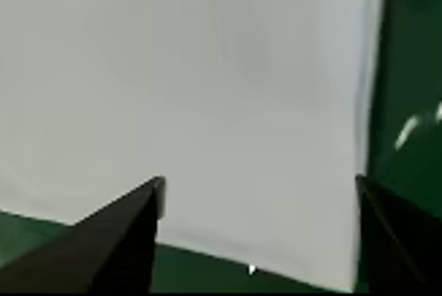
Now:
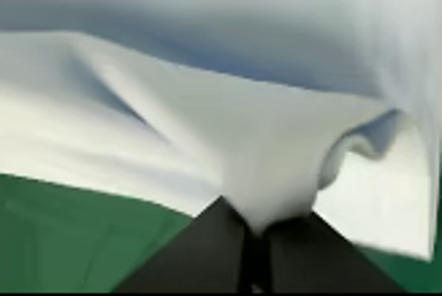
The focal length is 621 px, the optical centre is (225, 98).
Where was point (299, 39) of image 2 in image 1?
out of view
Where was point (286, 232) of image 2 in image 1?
on the gripper
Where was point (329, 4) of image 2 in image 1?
out of view
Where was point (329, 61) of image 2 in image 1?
out of view
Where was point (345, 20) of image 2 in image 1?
out of view
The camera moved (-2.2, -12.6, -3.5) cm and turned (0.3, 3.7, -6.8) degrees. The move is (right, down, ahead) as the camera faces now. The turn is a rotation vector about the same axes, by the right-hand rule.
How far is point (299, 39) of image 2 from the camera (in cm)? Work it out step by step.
In image 1: out of view, so can't triangulate
Estimated depth ~ 22.1 cm
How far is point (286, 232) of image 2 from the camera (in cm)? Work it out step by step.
In image 1: it moves with the camera, so can't triangulate
Estimated depth ~ 12.8 cm
